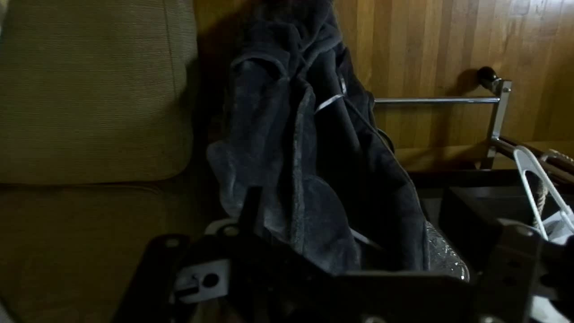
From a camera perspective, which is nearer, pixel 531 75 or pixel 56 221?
pixel 56 221

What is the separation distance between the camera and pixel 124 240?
0.711 meters

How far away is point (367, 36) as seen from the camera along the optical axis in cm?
93.8

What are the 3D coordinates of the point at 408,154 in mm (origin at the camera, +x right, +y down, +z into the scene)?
(396, -29, 1092)

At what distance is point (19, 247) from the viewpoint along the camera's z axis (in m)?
0.703

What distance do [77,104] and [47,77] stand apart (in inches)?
2.39

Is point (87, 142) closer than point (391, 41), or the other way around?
point (87, 142)

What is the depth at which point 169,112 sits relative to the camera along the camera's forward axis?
631 millimetres

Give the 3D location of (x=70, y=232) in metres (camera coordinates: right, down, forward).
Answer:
(-0.462, 0.146, 0.694)

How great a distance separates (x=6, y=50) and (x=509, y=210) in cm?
100.3

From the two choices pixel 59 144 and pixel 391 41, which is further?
pixel 391 41

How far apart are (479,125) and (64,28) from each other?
3.653ft

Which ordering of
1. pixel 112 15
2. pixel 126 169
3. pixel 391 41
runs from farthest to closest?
1. pixel 391 41
2. pixel 126 169
3. pixel 112 15

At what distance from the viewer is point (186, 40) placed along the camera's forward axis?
75.5 cm

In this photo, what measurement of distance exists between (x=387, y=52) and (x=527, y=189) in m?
0.588

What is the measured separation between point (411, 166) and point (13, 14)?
1062 millimetres

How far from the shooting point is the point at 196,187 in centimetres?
81.6

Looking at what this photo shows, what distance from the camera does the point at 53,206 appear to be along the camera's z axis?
67.1 cm

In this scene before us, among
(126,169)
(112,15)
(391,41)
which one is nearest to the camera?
(112,15)

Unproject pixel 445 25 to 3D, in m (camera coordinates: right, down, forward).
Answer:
(0.443, -0.392, 0.937)

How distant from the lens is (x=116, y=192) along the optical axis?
2.200 feet

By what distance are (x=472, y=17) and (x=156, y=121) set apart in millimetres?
895

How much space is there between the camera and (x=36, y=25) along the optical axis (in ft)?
1.742
